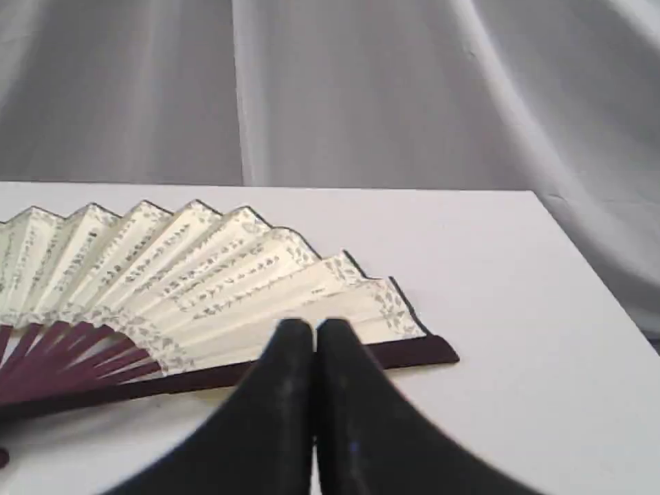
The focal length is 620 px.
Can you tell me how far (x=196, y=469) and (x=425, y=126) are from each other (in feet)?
4.400

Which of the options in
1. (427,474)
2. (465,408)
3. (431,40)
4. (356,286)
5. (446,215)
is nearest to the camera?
(427,474)

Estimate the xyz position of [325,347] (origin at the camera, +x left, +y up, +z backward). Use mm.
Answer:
(1, -16, -102)

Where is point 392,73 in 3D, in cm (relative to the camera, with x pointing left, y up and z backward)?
(-13.2, 36.7, -130.7)

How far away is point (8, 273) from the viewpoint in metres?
0.504

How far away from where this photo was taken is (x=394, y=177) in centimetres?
140.4

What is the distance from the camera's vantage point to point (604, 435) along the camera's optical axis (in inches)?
15.24

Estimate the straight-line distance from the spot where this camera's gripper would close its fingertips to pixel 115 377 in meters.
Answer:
0.304

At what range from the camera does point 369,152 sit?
1374 millimetres

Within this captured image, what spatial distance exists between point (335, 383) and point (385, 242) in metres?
0.498

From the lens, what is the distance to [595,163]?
1435mm

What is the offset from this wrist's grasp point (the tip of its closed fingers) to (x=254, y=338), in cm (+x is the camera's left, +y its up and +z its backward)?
(5.0, -4.1, -31.6)

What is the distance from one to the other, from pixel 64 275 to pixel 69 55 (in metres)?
0.975

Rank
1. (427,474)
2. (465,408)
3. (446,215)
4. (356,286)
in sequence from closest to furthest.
(427,474), (465,408), (356,286), (446,215)

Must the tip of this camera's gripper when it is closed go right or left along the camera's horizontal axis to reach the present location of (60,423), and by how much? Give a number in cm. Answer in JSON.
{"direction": "left", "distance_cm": 16.1}

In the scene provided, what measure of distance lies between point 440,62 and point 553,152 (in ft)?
1.114

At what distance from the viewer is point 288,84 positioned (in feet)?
4.281

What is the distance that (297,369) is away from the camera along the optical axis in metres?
0.094

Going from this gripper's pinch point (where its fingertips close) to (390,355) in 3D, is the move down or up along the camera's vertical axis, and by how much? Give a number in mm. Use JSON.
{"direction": "down", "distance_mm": 52}

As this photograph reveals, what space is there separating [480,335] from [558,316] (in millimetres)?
71

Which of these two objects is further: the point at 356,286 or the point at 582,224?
the point at 582,224

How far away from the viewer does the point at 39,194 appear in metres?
0.661

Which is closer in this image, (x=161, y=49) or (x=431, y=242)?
(x=431, y=242)

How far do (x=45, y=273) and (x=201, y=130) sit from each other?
90.3cm

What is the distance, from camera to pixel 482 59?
130.5cm

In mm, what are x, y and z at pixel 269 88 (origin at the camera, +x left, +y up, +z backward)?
(129, 338, -1307)

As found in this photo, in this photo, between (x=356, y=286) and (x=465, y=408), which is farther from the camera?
(x=356, y=286)
